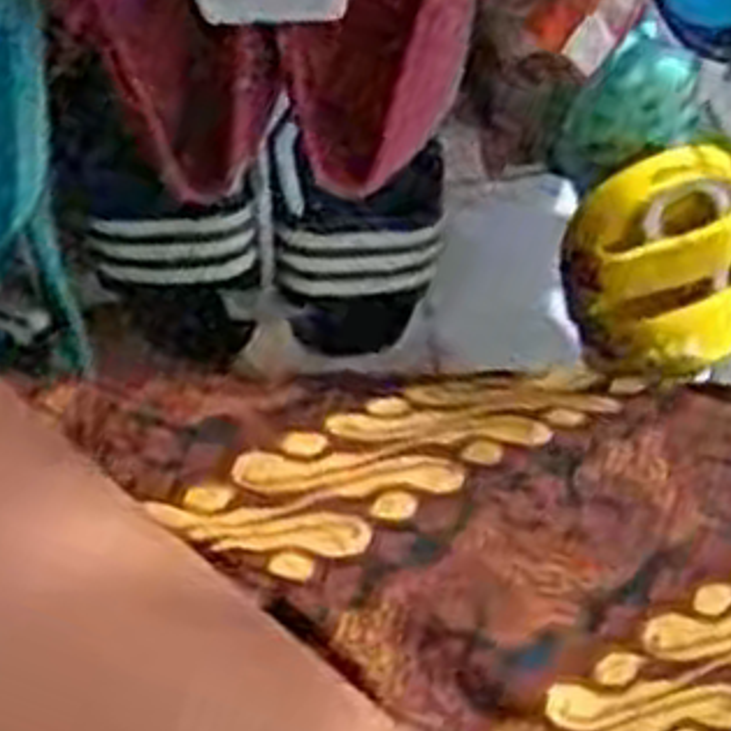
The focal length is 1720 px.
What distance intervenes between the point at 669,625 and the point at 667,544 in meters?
0.021

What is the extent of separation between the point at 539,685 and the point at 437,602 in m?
0.031

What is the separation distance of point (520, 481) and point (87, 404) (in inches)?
4.32

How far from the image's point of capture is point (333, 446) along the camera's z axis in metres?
0.434

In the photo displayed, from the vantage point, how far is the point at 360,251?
743 mm

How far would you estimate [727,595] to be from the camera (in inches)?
17.09

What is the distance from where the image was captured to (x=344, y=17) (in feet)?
1.466

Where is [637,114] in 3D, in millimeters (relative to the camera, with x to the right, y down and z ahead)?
(112, -103, 701)

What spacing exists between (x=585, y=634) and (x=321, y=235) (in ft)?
1.120

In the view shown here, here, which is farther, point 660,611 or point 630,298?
point 630,298

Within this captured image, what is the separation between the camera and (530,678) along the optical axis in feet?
1.356

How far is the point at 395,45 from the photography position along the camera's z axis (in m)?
0.451

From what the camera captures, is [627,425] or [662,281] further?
[662,281]

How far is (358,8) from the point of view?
0.444 m

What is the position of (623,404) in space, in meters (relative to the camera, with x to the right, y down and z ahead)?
(0.070, 0.011, 0.468)

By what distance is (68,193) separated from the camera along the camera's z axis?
2.357 ft

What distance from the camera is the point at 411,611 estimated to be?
41.3cm

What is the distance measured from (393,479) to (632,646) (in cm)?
7.1

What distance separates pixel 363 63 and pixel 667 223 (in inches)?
9.37

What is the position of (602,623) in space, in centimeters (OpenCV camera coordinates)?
(5.8, 6.3, 42.7)
